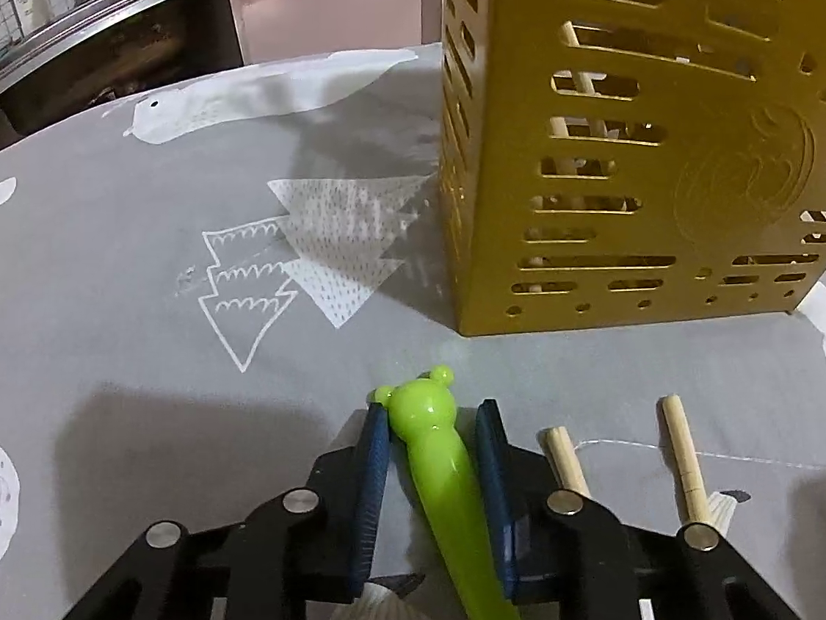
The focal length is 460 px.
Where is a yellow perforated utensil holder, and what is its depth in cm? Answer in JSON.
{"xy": [678, 106], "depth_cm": 7.9}
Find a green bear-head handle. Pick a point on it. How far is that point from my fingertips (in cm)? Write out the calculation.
Where the fingertips would meet: at (430, 426), depth ≈ 13.1 cm
Green bear-head handle: at (421, 408), depth ≈ 11.1 cm
Forward = object depth - fingertip depth = 11.1 - 13.1 = -2.0 cm
Right of the fingertips ≈ -0.2 cm
Down from the fingertips ≈ -1.0 cm
Total distance = √(forward² + right² + down²) = √((-2.0)² + (-0.2)² + (-1.0)²) = 2.2 cm
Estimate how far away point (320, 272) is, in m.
0.153
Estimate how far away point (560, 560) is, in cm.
6.6
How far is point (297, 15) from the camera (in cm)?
82.5
